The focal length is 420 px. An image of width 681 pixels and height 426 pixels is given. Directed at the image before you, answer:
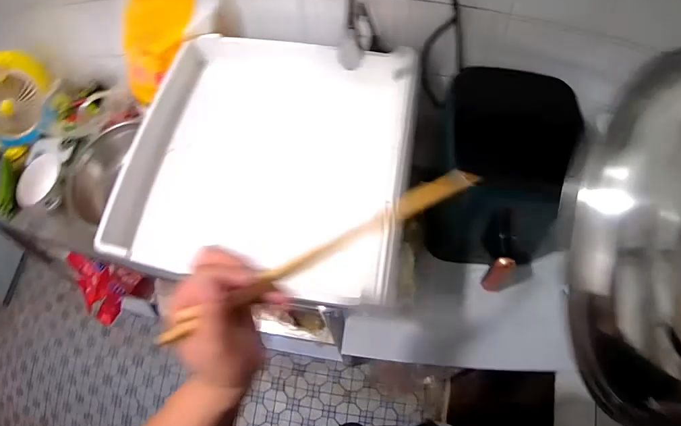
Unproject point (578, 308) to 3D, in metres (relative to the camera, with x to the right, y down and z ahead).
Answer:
(0.149, 0.064, 0.230)

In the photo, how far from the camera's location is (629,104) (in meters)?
0.227

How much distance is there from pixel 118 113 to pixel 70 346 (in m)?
1.337

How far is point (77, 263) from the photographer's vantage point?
3.710ft

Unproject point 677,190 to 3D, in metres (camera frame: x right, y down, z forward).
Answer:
(0.220, -0.010, 0.208)

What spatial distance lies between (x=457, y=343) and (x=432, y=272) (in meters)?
0.132

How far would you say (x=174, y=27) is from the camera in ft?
2.004

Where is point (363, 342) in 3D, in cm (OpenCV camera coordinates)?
(3.5, 21.7, 67.6)

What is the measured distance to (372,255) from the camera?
1.501 feet

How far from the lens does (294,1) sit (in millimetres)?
611

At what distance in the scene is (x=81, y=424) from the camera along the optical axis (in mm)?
1324

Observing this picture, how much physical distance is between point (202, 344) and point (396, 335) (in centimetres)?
46.0

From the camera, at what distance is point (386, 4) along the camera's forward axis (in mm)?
593

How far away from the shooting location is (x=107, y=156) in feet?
2.460

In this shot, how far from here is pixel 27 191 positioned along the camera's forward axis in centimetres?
74.4

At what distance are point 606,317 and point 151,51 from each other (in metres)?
0.769
